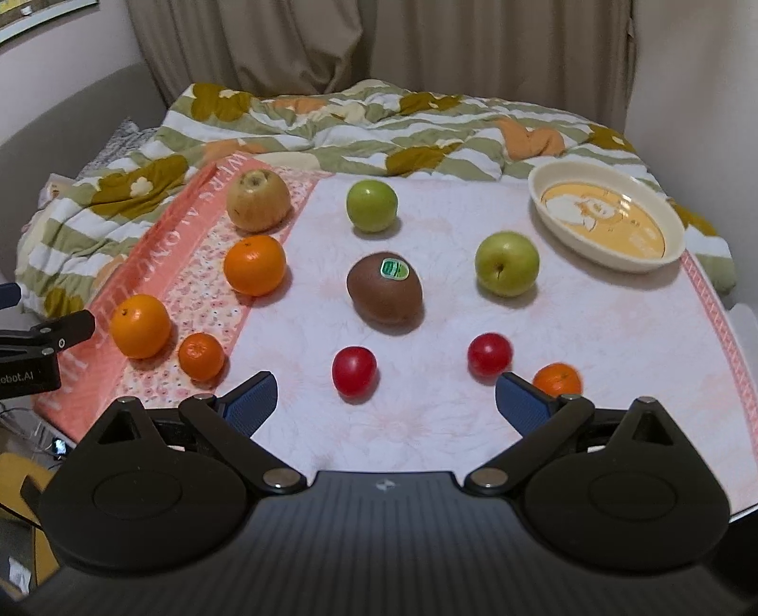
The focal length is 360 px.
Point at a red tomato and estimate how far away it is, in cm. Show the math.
Position in the image: (354, 368)
Edge pixels: (354, 346), (354, 396)
Apparent size = 396 - 346 = 50 px
True size ≈ 3.4 cm
Depth = focal length × true size / apparent size = 360 × 3.4 / 50 = 24.5 cm
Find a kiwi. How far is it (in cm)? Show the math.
Position in the image: (383, 283)
Edge pixels: (370, 255), (400, 325)
Apparent size = √((400 - 370)² + (325 - 255)²) = 76 px
True size ≈ 5.8 cm
Depth = focal length × true size / apparent size = 360 × 5.8 / 76 = 27.5 cm
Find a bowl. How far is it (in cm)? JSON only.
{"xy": [609, 217], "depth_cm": 35.4}
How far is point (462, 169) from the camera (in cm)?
71.2
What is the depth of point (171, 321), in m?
0.294
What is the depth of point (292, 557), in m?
0.038
